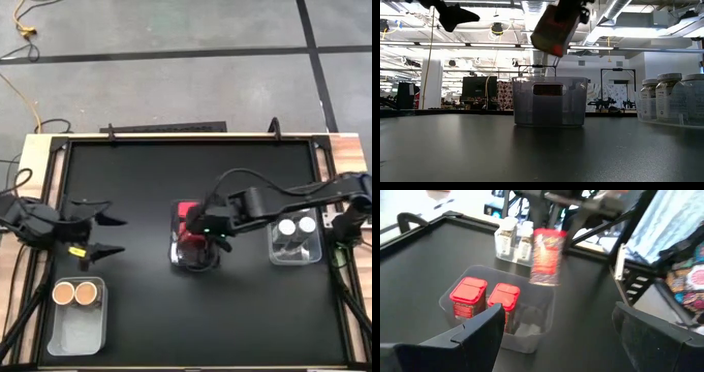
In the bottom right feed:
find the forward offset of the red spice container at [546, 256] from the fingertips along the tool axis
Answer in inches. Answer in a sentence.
Along the gripper's pointing direction, the red spice container at [546, 256] lies ahead of the fingertips by 5.7 inches.
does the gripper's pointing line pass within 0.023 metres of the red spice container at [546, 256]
yes
